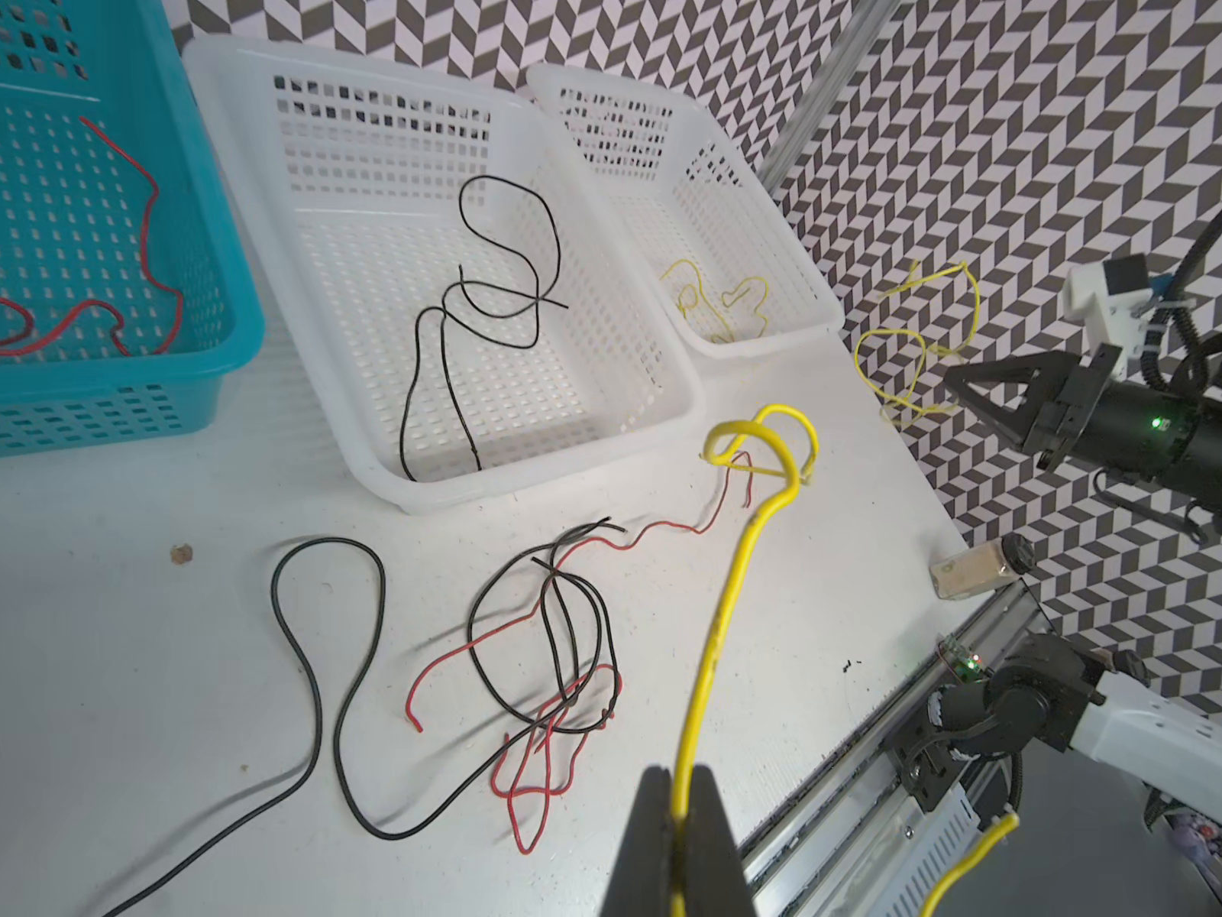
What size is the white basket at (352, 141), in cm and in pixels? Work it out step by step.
Real size ≈ 35.8 cm
Edges: (360, 55), (548, 479)
Apparent size = √((548 - 360)² + (479 - 55)²) = 464 px
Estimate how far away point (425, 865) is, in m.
0.30
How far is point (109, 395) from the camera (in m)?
0.26
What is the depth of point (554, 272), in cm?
50.3
